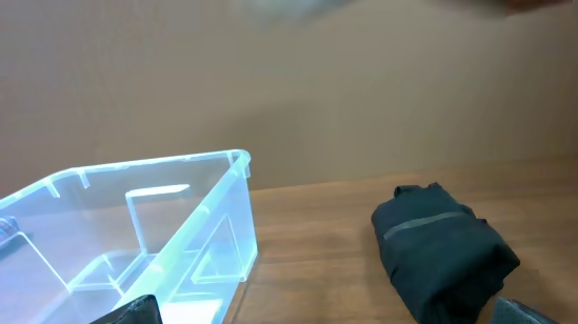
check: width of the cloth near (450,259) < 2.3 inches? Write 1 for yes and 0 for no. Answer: 0
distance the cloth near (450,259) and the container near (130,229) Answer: I get 16.9 inches.
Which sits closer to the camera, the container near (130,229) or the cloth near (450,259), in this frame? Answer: It looks like the cloth is nearer.
